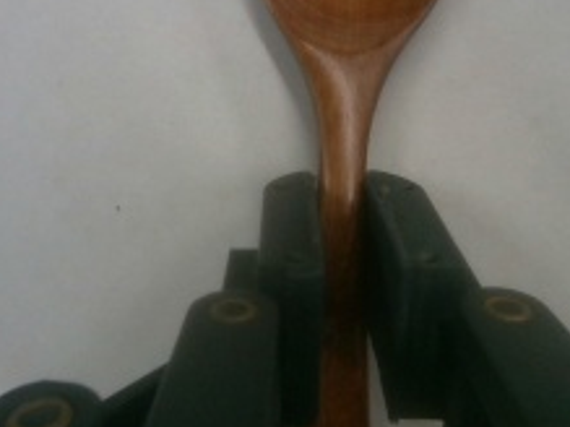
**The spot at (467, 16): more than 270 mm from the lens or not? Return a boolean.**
False

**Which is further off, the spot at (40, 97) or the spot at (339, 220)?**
The spot at (40, 97).

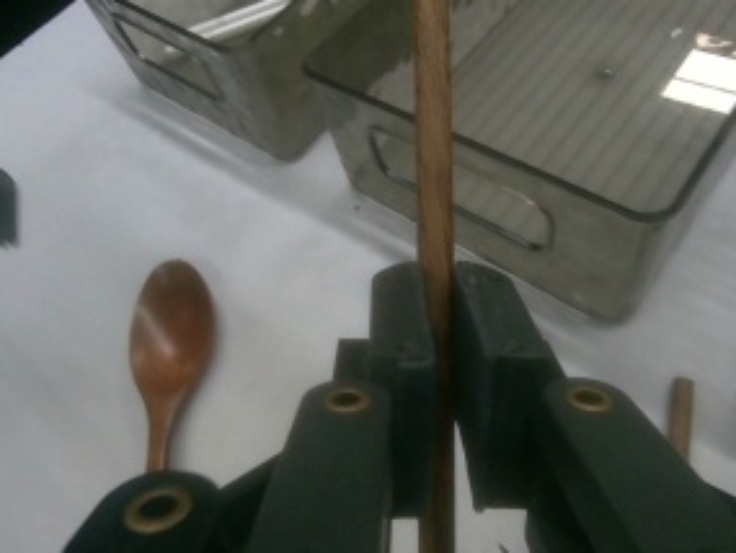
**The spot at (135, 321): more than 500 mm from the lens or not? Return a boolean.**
False

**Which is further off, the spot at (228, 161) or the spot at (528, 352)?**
The spot at (228, 161).

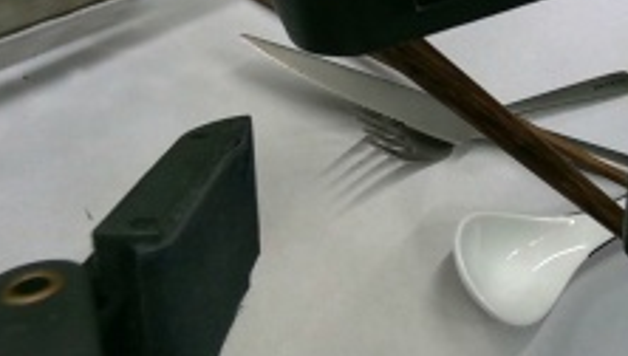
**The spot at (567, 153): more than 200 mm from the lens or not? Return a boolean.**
True

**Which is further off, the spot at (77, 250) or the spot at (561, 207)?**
The spot at (561, 207).

